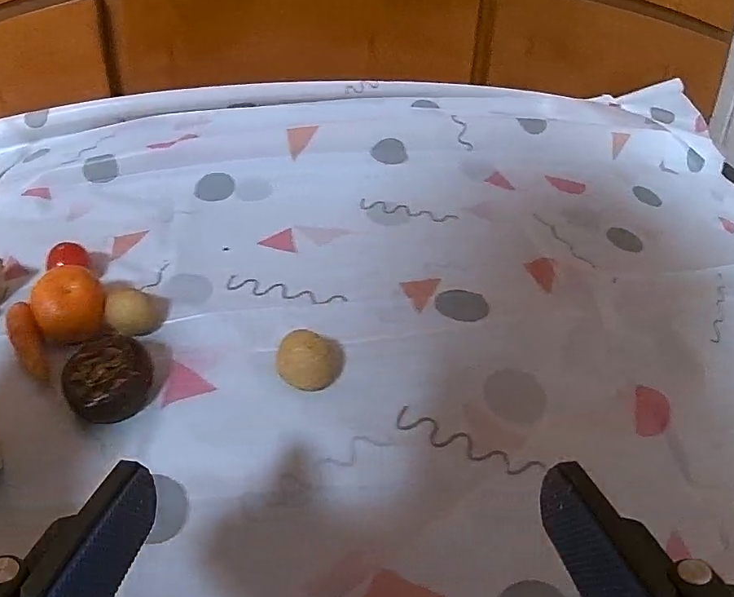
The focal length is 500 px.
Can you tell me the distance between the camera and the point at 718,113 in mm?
556

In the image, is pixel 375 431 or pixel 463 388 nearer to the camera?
pixel 375 431

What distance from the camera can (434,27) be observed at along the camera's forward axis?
460 mm

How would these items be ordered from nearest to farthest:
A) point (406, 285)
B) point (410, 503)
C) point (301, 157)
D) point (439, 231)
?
point (410, 503) < point (406, 285) < point (439, 231) < point (301, 157)

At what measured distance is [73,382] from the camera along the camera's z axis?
0.187 meters

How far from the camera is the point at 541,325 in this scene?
26.4 centimetres

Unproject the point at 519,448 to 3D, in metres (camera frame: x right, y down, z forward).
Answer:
(0.065, 0.063, 0.201)

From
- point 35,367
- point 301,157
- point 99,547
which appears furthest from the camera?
point 301,157

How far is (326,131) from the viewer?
0.376 metres

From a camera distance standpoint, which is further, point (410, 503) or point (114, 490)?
point (410, 503)

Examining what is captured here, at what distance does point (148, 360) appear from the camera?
20.7 centimetres

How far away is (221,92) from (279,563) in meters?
0.439

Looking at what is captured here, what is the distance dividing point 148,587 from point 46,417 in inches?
3.89

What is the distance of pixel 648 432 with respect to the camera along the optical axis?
20.6 centimetres

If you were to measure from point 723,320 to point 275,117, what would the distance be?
1.320ft

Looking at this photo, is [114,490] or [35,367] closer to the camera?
[114,490]

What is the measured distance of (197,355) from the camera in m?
0.232

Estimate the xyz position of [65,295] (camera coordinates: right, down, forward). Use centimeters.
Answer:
(-14.8, -0.3, 21.5)

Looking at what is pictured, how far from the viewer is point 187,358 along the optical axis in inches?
9.02

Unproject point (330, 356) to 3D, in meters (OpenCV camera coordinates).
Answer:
(-0.016, 0.026, 0.219)

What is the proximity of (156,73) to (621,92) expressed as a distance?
0.537m

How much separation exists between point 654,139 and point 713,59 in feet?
0.812

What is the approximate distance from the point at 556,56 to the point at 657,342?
384mm
